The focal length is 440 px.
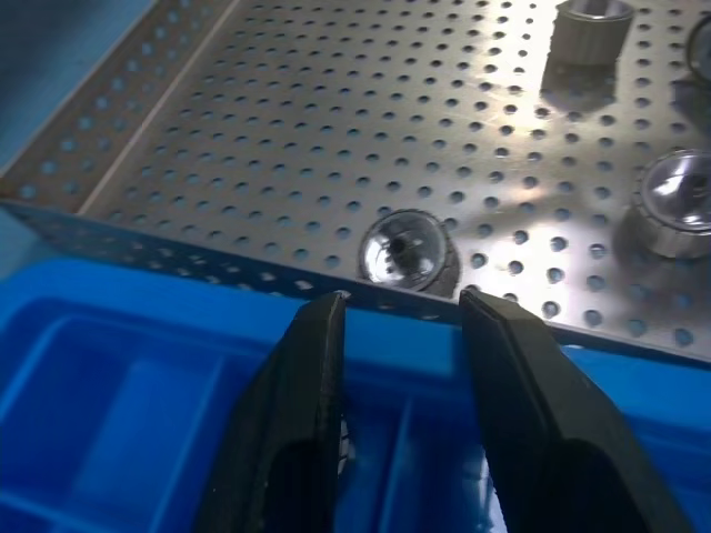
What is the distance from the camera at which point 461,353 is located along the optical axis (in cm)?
9.4

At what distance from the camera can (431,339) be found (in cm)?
9.8

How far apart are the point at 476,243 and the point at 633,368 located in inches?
4.27

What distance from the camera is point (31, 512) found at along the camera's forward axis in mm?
109

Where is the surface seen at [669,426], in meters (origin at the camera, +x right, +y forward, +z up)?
(0.065, 0.090, -0.032)

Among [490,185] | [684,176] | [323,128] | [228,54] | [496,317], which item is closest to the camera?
[496,317]

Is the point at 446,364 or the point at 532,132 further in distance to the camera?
the point at 532,132

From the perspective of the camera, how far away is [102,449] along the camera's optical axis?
0.148 m

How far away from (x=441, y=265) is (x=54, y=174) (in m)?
0.200

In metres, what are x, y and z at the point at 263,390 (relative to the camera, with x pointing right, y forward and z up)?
(-0.015, 0.070, -0.019)

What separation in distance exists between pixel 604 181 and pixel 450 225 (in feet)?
0.251

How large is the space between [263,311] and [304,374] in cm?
4.4

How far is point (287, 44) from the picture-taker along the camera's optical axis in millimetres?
292

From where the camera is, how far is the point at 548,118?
23.0 cm

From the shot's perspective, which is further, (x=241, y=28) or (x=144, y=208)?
(x=241, y=28)

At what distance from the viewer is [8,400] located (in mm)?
120

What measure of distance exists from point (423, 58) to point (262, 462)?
0.264 meters

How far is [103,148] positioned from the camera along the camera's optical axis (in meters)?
0.244

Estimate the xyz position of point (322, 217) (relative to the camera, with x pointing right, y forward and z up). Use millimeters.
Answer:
(-17, 218, 27)

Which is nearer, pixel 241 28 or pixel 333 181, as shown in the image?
pixel 333 181

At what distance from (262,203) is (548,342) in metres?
0.179

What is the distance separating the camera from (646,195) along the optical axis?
0.177 m

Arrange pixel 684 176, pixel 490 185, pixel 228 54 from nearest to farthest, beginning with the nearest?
pixel 684 176
pixel 490 185
pixel 228 54
